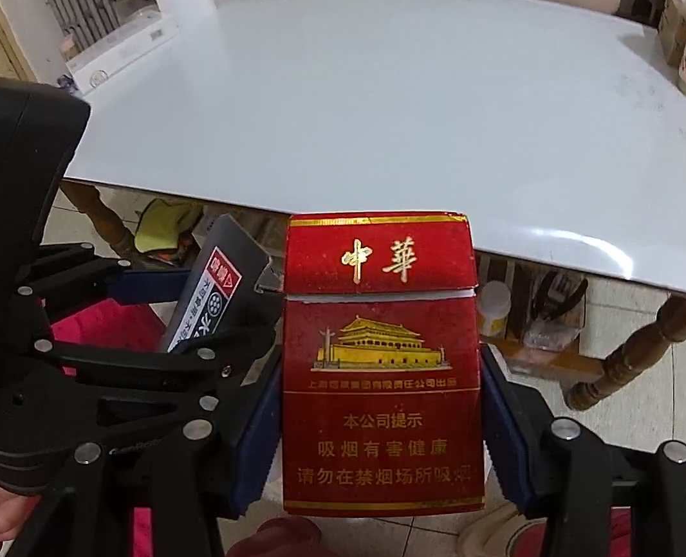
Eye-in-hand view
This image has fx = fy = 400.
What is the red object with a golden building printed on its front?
A cigarette pack
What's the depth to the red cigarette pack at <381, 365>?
10.3 cm
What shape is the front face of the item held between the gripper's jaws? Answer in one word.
Rectangular
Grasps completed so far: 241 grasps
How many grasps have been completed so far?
So far, 241 grasps have been completed.
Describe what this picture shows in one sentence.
A black gripper holds a red cigarette pack with gold Chinese writing in front of a white-topped table with turned wooden legs.
